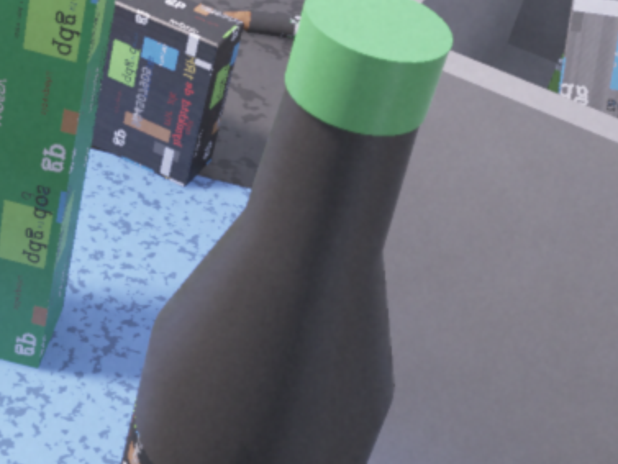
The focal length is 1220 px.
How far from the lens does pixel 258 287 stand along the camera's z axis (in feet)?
0.85

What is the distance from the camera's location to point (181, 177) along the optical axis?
565mm

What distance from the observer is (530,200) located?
36.7 centimetres

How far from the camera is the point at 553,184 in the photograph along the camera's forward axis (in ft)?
1.19

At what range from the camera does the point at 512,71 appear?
0.73 meters

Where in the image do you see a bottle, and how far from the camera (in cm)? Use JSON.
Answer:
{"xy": [271, 359], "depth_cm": 26.3}

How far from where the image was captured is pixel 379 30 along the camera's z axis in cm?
23.5

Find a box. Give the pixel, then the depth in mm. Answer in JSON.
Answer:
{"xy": [20, 72], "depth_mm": 380}

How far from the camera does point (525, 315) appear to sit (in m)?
0.39

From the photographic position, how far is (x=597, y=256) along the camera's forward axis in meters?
0.37
